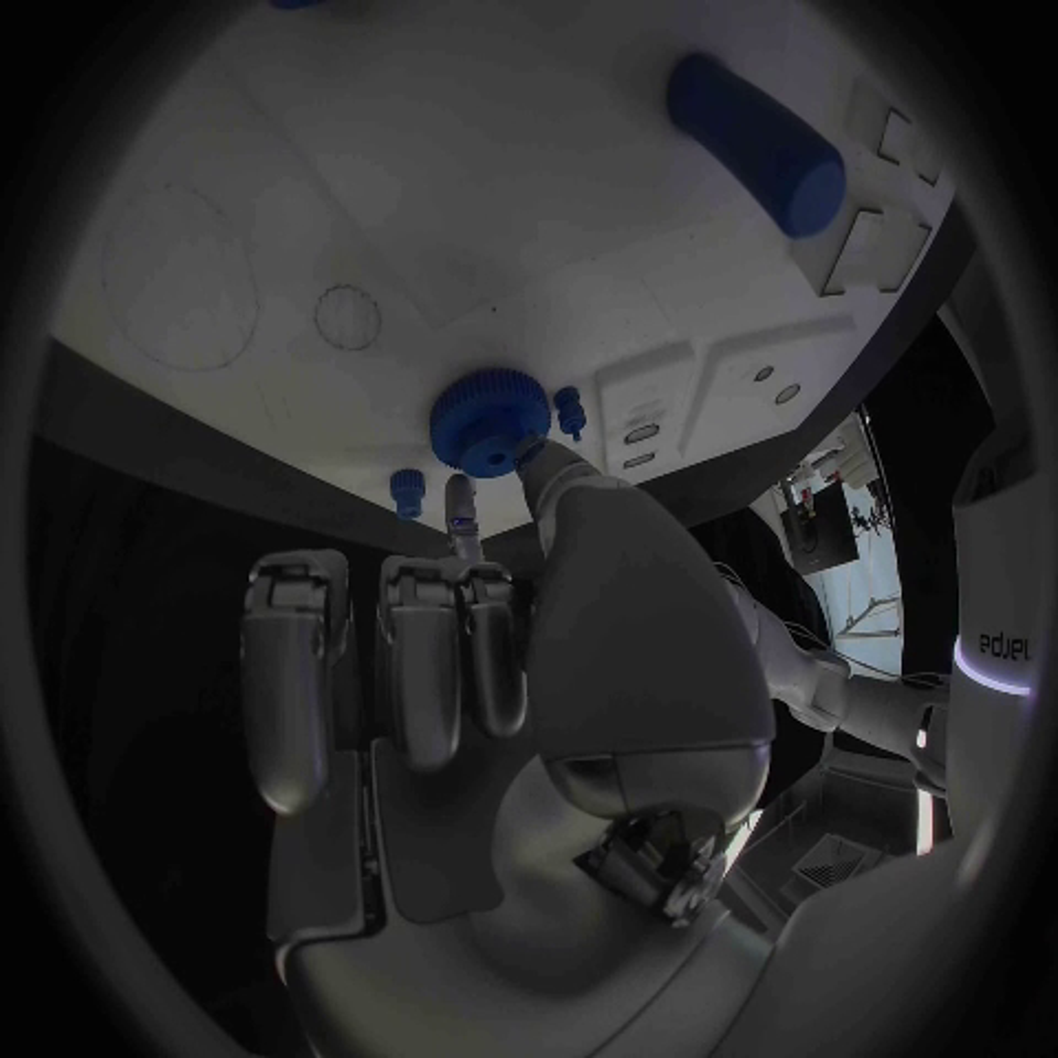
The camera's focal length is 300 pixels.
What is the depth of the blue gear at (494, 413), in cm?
13.1
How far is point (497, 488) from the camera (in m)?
0.227
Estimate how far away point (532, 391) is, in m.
0.126
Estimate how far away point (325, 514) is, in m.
0.203
